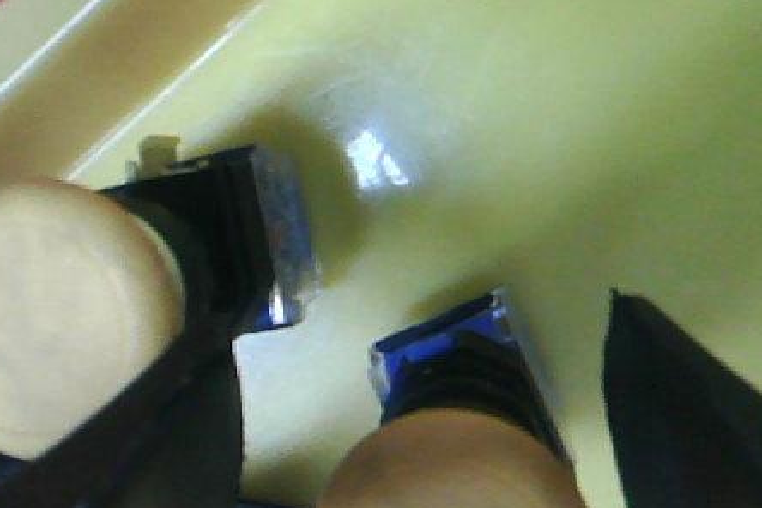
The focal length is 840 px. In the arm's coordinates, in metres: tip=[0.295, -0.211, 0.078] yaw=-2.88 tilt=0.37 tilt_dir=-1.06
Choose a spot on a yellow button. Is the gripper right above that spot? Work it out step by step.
Yellow button: pixel (453, 471)
Going straight down, the gripper lands at: (462, 288)
Error right in the image: about 0.003 m
Error up in the image: about -0.010 m
Image right, in the arm's axes = (cos(yaw), sin(yaw)) = (cos(-2.88), sin(-2.88)) = (-0.966, -0.259)
Image up, in the arm's axes = (-sin(yaw), cos(yaw)) = (0.259, -0.966)
Move = error right * image right + error up * image up = 0.003 * (-0.966, -0.259) + (-0.010) * (0.259, -0.966) = (-0.005, 0.009) m
Goal = tip + move = (0.295, -0.211) + (-0.005, 0.009) = (0.290, -0.202) m
Distance to move = sqrt((-0.005)^2 + 0.009^2) = 0.010 m
Lined up (within 0.02 m)? 0.010 < 0.02, so yes
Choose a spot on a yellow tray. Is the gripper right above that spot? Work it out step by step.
Yellow tray: pixel (642, 6)
Going straight down, the gripper lands at: (462, 288)
Error right in the image: about 0.039 m
Error up in the image: about 0.058 m
Image right, in the arm's axes = (cos(yaw), sin(yaw)) = (cos(-2.88), sin(-2.88)) = (-0.966, -0.259)
Image up, in the arm's axes = (-sin(yaw), cos(yaw)) = (0.259, -0.966)
Move = error right * image right + error up * image up = 0.039 * (-0.966, -0.259) + 0.058 * (0.259, -0.966) = (-0.023, -0.066) m
Goal = tip + move = (0.295, -0.211) + (-0.023, -0.066) = (0.272, -0.277) m
Distance to move = sqrt((-0.023)^2 + (-0.066)^2) = 0.070 m
Lined up (within 0.02 m)? 0.070 >= 0.02, so no
